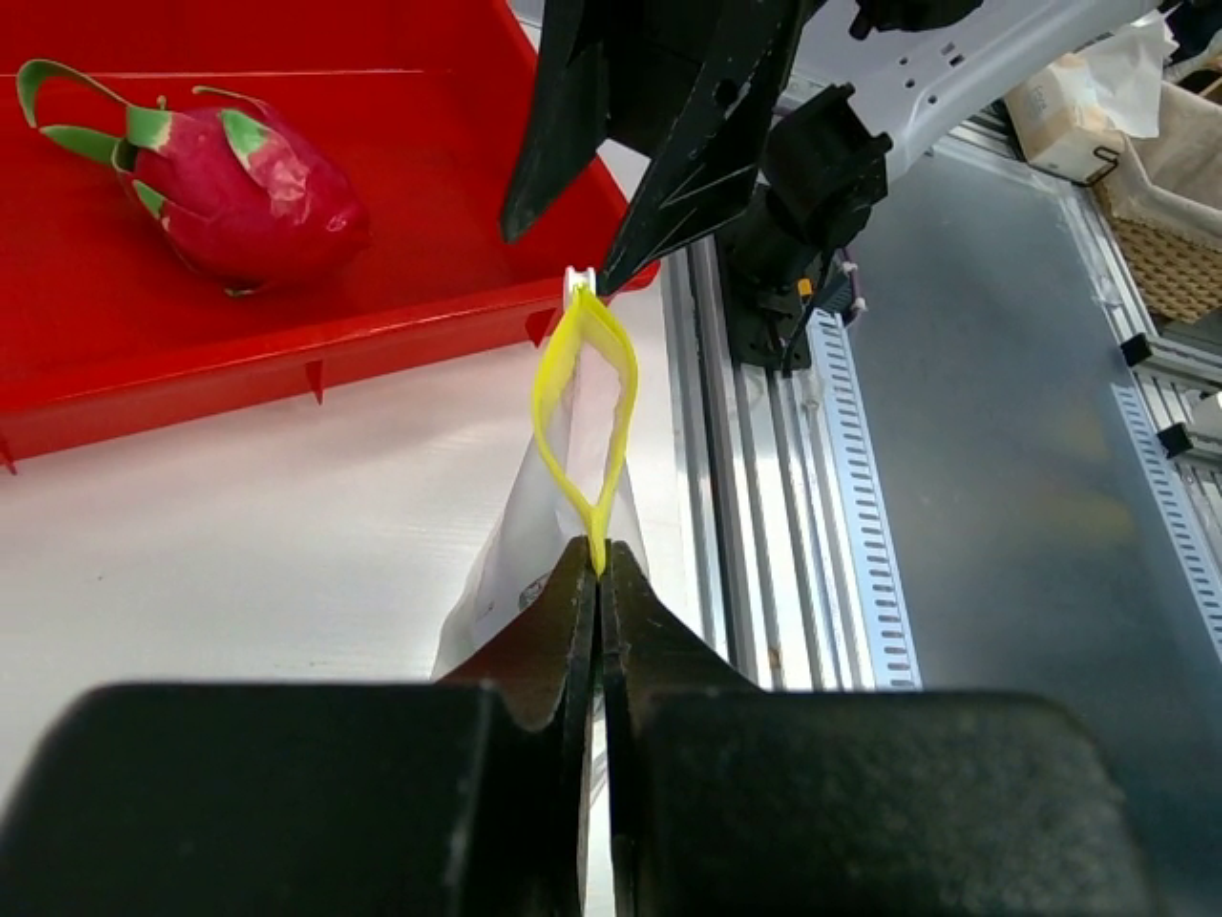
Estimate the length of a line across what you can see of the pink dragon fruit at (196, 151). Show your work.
Actual size ≈ 7.8 cm
Edge pixels: (146, 209), (245, 98)
Apparent size = √((245 − 146)² + (209 − 98)²) = 149 px
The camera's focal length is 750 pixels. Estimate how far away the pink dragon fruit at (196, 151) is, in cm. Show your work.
Distance = focal length × actual size / apparent size = 750 × 7.8 / 149 = 39.3 cm
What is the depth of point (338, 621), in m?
0.383
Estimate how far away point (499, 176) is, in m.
0.560
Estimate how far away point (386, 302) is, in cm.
47.6
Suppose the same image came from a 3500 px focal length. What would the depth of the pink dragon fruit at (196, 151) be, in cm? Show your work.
Distance = focal length × actual size / apparent size = 3500 × 7.8 / 149 = 183.2 cm
